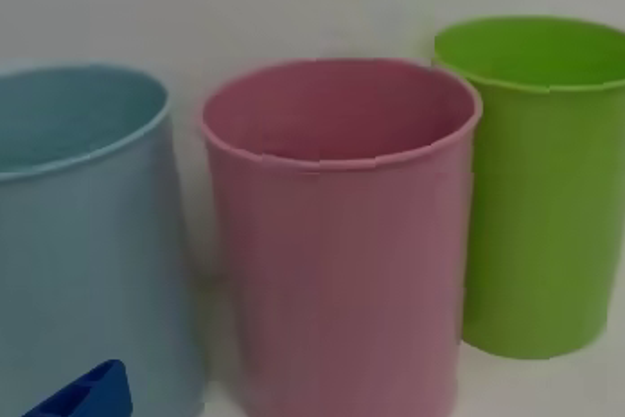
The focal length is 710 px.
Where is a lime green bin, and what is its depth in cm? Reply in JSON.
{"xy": [557, 146], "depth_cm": 44.9}
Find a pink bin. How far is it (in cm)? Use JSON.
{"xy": [343, 227], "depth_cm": 36.1}
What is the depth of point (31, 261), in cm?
36.6
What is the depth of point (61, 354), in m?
0.396
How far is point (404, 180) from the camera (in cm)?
35.7
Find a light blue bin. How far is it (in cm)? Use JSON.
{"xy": [78, 214], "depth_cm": 36.7}
